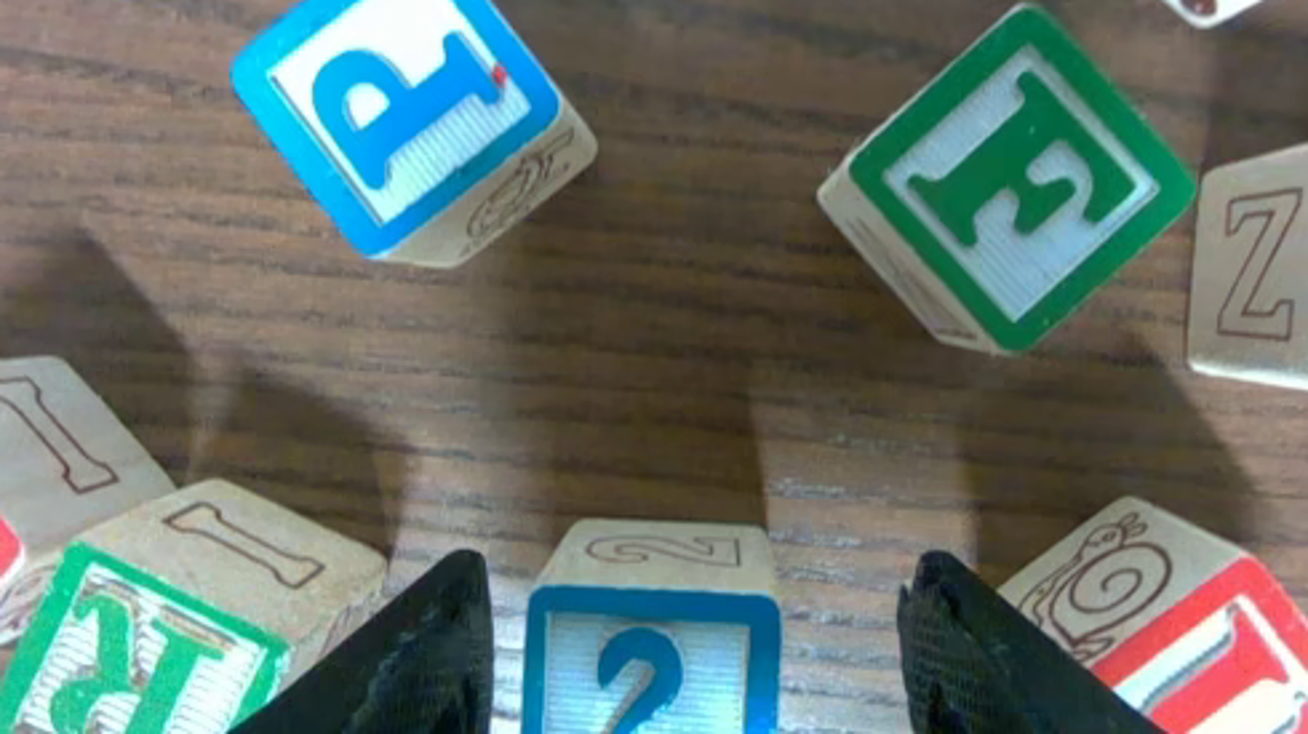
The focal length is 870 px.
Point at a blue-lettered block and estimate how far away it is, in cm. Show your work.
Pixel: (658, 628)
Edge pixels: (527, 648), (780, 648)
Span in the image = 780 − 527 = 253 px
Physical span ≈ 2.9 cm
Distance from the camera = focal length × physical span / span in the image = 870 × 2.9 / 253 = 10.0 cm
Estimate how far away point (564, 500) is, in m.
0.129
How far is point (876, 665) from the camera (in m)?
0.128
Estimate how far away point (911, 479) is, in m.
0.128
